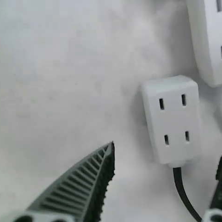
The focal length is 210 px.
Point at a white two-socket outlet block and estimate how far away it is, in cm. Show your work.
Pixel: (173, 120)
Endpoints: (147, 126), (200, 117)
Span in pixels = √((200 - 147)² + (126 - 117)²) = 54 px
Physical span ≈ 2.9 cm
Distance from the camera = focal length × physical span / span in pixels = 210 × 2.9 / 54 = 11.3 cm
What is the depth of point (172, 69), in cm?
11.3
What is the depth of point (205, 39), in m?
0.102
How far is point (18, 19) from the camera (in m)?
0.106
